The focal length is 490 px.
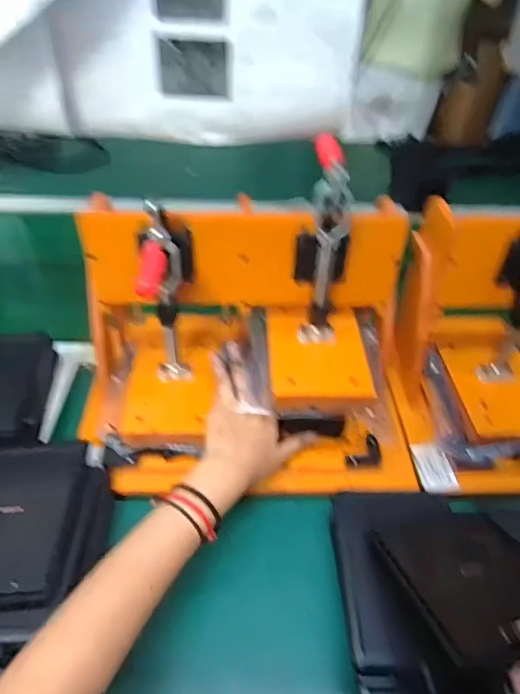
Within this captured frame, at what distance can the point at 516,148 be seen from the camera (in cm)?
106.4

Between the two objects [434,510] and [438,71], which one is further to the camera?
[438,71]

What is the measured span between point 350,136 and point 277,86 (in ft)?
5.774

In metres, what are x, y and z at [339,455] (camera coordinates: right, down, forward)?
(0.089, 0.121, 0.547)

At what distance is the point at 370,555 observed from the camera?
1.481 feet

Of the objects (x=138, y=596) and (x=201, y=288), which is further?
(x=201, y=288)

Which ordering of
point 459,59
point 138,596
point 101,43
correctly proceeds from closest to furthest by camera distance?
point 138,596, point 101,43, point 459,59

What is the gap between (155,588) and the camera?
372mm

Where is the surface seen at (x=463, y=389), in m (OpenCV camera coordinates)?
(0.238, 0.050, 0.576)

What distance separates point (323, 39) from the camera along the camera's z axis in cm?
44.9

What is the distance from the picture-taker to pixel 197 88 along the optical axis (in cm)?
48.2

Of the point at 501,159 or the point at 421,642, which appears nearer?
the point at 421,642

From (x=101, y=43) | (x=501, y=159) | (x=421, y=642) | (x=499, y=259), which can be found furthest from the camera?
(x=501, y=159)

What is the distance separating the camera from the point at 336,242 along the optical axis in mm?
458

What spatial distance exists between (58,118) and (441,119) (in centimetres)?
195.4

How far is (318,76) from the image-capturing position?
471 millimetres

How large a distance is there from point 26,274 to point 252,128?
92.8cm

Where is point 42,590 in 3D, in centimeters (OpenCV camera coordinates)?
(-17.2, 19.2, 38.9)

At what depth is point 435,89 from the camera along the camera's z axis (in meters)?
1.980

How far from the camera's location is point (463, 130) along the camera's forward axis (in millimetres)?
1930

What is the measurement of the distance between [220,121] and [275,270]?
16.6cm

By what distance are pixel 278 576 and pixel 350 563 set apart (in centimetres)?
7.9

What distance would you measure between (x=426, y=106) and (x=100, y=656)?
218.8 cm
